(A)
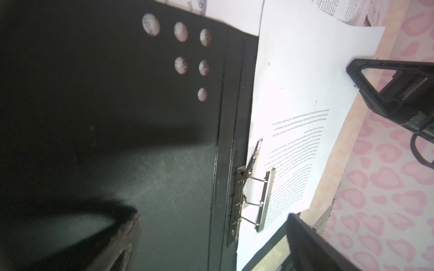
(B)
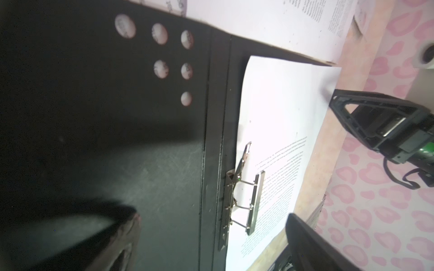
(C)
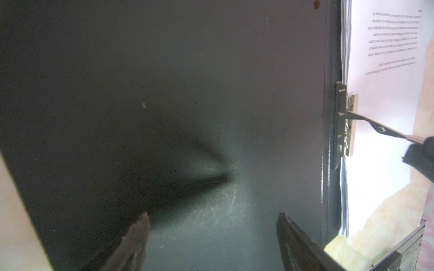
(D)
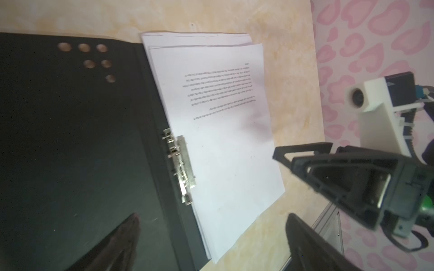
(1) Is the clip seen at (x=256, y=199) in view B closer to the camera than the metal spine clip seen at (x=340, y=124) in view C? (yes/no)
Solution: Yes.
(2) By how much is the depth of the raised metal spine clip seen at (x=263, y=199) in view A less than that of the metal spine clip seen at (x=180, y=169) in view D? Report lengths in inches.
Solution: 2.4 inches.
